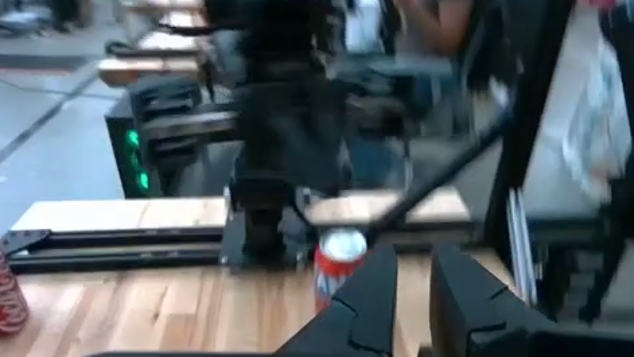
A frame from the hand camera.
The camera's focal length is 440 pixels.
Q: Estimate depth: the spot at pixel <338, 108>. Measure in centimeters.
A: Roughly 29.3 cm.
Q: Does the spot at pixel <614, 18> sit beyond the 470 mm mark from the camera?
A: Yes.
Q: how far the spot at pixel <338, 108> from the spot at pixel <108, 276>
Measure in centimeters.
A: Roughly 50.2 cm.
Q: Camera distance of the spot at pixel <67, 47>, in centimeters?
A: Roughly 481.9 cm.
